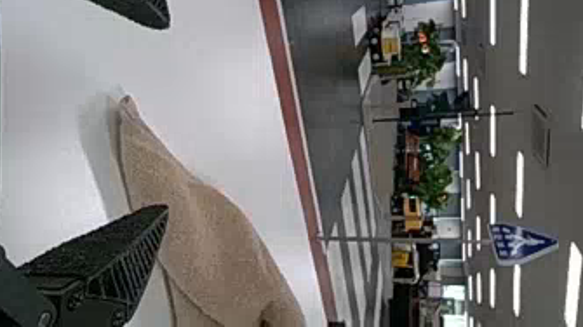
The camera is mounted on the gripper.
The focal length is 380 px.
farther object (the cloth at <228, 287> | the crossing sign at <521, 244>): The crossing sign.
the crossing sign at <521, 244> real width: 48.0 centimeters.
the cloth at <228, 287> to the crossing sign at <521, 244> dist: 334.0 centimeters.
